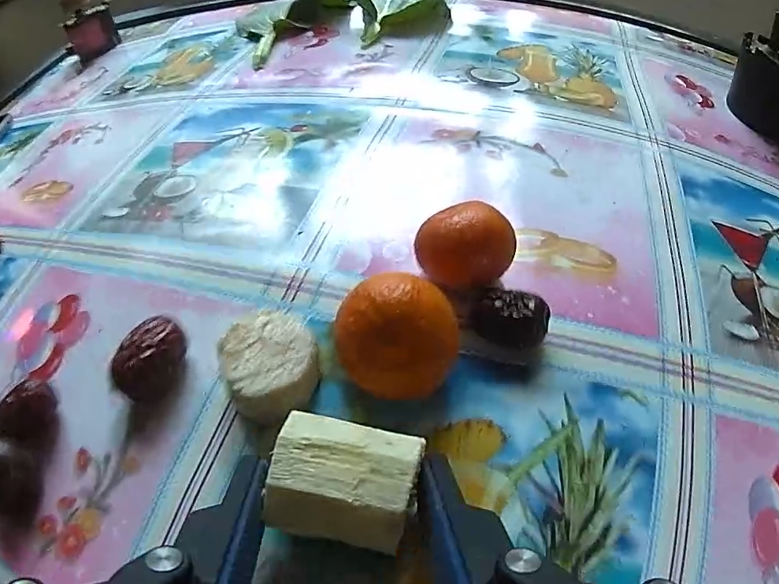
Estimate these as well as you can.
- Set the gripper width for the pale chunk at x=338, y=482: how wide is it? Answer in inches.
- Around 1.3 inches.
- closer to camera: the pale chunk at x=338, y=482 or the small corked bottle at x=89, y=27?
- The pale chunk.
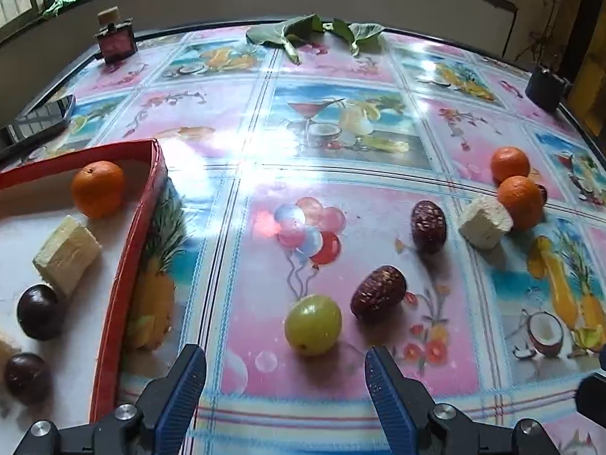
- Set the gripper width for the green grape at x=313, y=324: how wide is it? Answer in inches.
- Around 0.9 inches.
